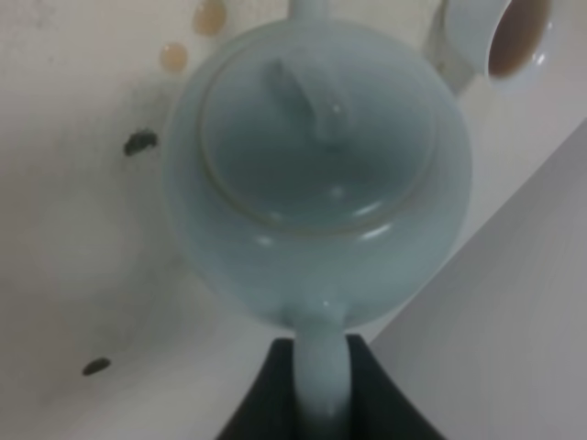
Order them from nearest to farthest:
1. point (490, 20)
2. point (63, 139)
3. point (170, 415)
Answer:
point (63, 139) → point (490, 20) → point (170, 415)

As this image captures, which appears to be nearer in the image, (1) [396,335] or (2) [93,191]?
(2) [93,191]

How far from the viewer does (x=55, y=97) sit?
181 millimetres

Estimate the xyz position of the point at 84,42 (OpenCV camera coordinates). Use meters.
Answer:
(-0.066, -0.056, 0.177)

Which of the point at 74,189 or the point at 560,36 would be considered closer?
the point at 74,189

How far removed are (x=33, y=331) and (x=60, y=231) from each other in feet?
0.152

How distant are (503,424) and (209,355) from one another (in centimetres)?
24.8

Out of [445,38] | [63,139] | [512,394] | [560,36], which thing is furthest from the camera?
[512,394]

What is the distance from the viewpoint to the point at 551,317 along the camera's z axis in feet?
1.424

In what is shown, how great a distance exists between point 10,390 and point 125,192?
3.82 inches

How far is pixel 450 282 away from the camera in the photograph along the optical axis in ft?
1.511

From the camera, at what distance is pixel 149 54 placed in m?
0.193

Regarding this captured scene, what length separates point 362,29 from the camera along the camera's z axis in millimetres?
233

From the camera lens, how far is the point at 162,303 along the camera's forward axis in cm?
26.0

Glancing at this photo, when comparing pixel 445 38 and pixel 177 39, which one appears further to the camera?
pixel 445 38

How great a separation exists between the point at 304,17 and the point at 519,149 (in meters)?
0.239

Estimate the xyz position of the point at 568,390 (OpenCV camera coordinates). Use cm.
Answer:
(20.0, 12.4, 41.5)

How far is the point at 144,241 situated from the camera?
23.4 cm

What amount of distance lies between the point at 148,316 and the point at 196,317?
2.9 centimetres

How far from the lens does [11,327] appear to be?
0.217 metres

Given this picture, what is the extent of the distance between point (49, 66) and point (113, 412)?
17.8cm

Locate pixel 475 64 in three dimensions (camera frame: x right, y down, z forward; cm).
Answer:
(8.1, -7.1, 25.5)

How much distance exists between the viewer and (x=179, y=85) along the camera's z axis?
0.206 m
